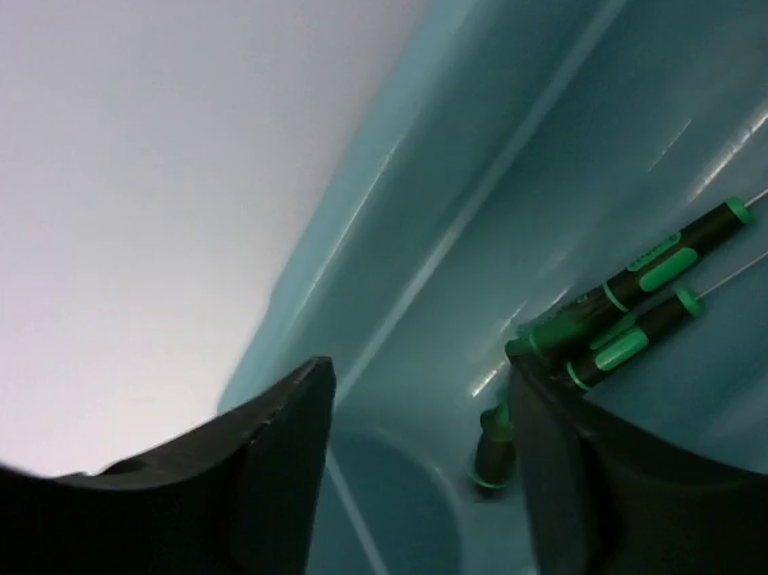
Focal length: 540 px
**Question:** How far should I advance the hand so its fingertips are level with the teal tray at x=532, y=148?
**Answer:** 2.9 in.

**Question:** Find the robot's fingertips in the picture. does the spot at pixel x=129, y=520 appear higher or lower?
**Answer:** Lower.

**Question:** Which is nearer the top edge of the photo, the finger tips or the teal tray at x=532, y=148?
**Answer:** The teal tray at x=532, y=148.

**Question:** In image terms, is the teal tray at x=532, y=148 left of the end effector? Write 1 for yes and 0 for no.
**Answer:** 0

